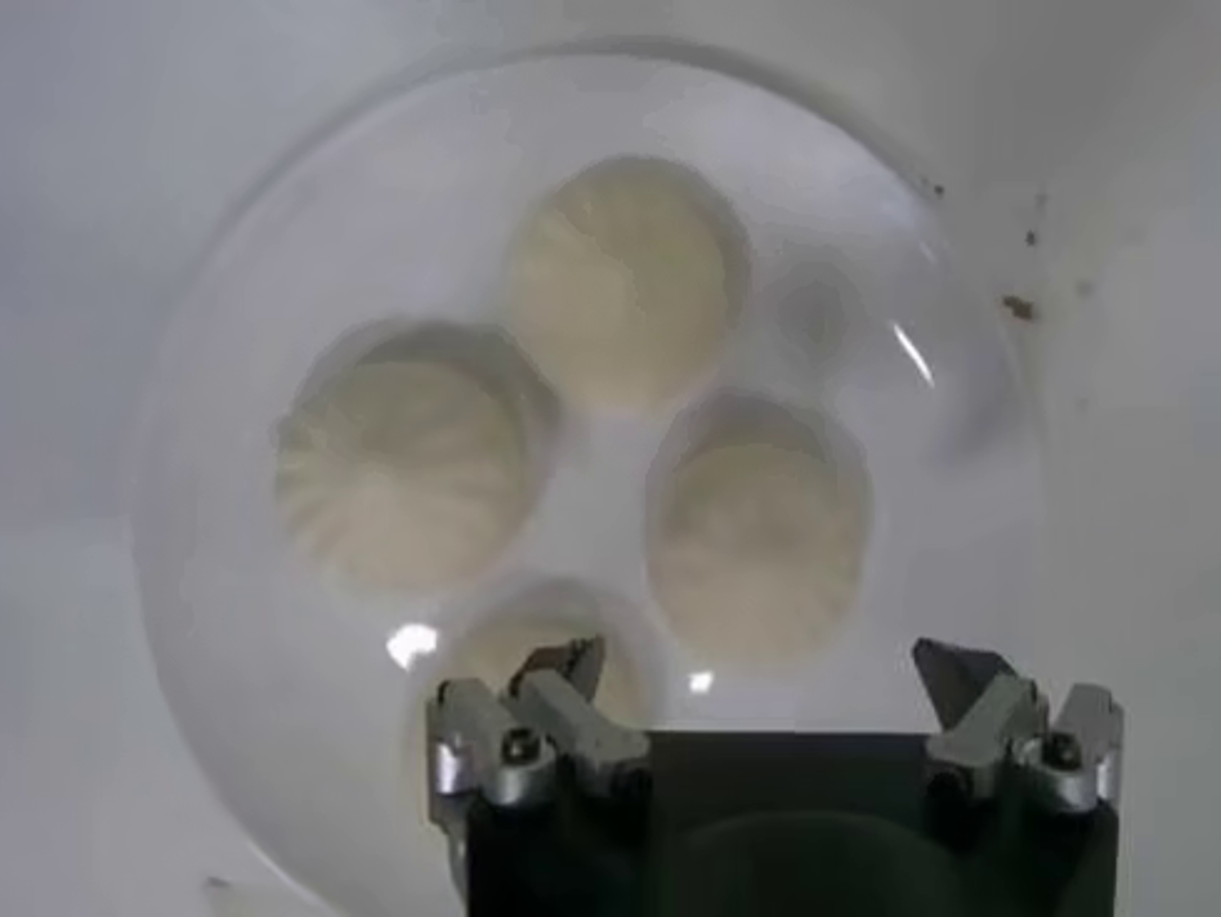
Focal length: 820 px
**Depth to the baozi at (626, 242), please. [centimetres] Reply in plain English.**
The baozi at (626, 242) appears at a camera distance of 29.7cm.

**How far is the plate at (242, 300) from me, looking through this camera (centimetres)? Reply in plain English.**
The plate at (242, 300) has a depth from the camera of 26.6cm.

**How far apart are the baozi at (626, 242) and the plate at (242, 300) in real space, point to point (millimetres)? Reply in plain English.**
Measured point to point, the baozi at (626, 242) and the plate at (242, 300) are 129mm apart.

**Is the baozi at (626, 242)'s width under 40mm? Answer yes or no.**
No

